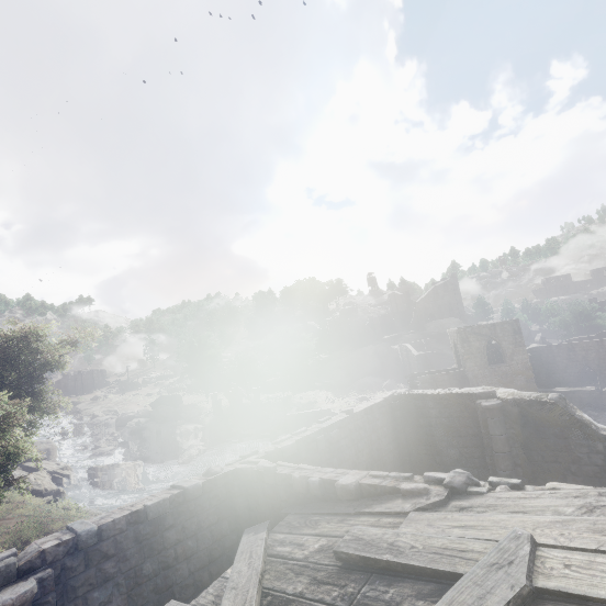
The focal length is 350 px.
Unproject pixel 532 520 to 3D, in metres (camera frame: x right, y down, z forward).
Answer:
(3.16, 3.02, 4.88)

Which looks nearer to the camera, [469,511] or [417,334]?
[469,511]

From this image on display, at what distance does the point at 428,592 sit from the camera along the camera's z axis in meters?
4.46

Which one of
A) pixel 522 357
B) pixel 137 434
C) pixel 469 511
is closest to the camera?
pixel 469 511

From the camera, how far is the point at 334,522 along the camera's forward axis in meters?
7.24

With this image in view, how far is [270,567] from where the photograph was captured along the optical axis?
6.57m

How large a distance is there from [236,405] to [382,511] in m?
49.0

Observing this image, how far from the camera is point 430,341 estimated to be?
215ft

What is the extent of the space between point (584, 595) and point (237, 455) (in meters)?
45.5

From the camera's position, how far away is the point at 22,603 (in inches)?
234

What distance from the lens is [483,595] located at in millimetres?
3867

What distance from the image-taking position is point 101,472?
1515 inches

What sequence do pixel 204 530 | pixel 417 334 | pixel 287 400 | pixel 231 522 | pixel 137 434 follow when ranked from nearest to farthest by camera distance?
pixel 204 530 → pixel 231 522 → pixel 137 434 → pixel 287 400 → pixel 417 334

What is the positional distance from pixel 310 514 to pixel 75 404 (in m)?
88.7

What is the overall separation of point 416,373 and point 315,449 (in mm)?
32393

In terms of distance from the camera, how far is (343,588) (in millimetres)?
5165

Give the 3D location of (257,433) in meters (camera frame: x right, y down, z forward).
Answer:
(-6.30, 18.16, 48.21)

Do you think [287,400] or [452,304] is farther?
[452,304]

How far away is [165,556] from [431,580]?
22.0 feet

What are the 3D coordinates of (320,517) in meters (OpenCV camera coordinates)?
(0.37, 4.74, 7.69)

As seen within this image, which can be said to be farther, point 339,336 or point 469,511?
point 339,336

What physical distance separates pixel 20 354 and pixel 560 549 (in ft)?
80.0

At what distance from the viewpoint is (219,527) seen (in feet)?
31.2
